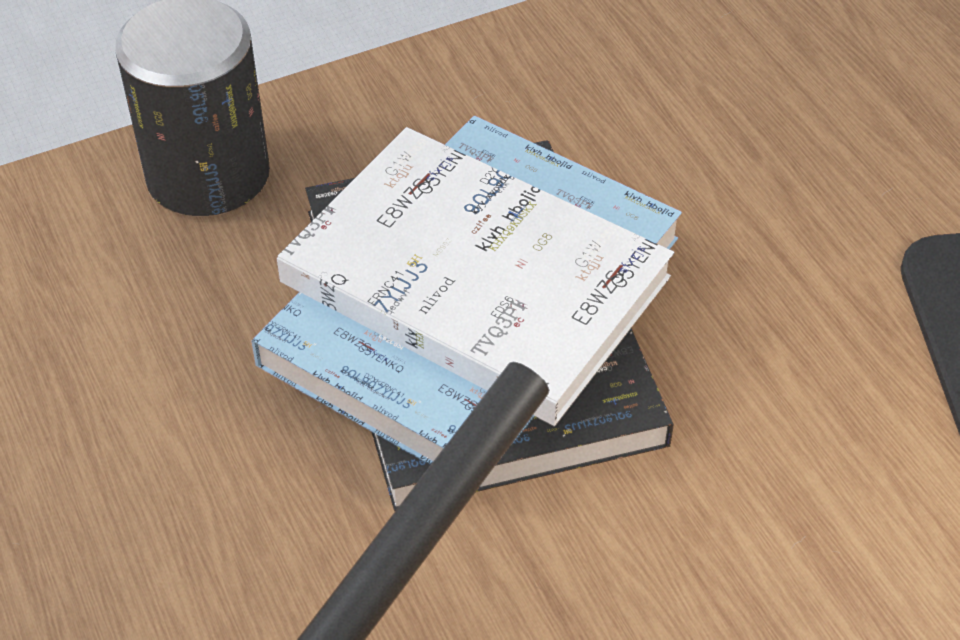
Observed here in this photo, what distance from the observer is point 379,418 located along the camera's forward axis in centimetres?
79.5

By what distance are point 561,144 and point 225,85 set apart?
0.22 metres

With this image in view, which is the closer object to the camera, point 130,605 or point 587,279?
point 130,605

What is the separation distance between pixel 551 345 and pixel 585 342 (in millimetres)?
17

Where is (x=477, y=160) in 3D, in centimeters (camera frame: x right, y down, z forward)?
(-0.1, -8.8, 87.1)

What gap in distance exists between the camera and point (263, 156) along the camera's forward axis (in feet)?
3.04

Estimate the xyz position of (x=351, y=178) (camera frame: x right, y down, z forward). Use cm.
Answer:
(-7.5, -8.2, 92.0)

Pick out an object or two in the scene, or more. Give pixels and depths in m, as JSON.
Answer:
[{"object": "book", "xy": [476, 269], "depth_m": 0.820}]

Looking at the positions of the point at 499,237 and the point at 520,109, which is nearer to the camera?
the point at 499,237

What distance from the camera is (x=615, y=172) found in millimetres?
952

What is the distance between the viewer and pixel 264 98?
99.4 centimetres

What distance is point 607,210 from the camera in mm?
873

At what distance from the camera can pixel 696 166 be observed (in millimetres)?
955

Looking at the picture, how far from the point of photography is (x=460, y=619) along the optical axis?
0.76m

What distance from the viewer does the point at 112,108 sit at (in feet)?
6.68

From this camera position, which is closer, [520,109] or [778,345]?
[778,345]

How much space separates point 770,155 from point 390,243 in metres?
0.27

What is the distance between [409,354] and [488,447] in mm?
160
